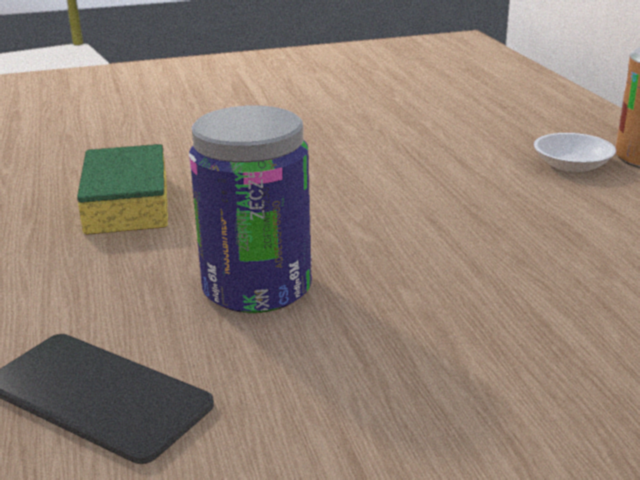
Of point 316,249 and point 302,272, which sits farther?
point 316,249

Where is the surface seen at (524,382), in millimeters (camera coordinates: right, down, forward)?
(132, 92, 550)

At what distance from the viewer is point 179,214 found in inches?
30.72

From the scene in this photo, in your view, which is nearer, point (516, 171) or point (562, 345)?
point (562, 345)

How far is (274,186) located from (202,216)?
0.060 meters

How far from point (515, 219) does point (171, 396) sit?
1.213 feet

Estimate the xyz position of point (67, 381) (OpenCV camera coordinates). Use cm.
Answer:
(-16.2, 9.1, 54.6)

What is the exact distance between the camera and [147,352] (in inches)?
23.13

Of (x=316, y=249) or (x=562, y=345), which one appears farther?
(x=316, y=249)

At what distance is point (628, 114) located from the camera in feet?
2.772

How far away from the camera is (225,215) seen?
58.9cm

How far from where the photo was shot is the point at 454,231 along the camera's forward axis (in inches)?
29.17

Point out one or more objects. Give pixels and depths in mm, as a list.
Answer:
- sponge [123,189]: 741 mm
- jar [252,207]: 583 mm

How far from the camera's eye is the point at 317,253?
71.0 cm

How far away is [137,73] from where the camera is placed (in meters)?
1.181

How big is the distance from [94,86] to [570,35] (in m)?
0.666

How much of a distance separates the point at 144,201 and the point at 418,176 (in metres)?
0.274

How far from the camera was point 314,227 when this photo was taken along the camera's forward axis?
0.752 meters
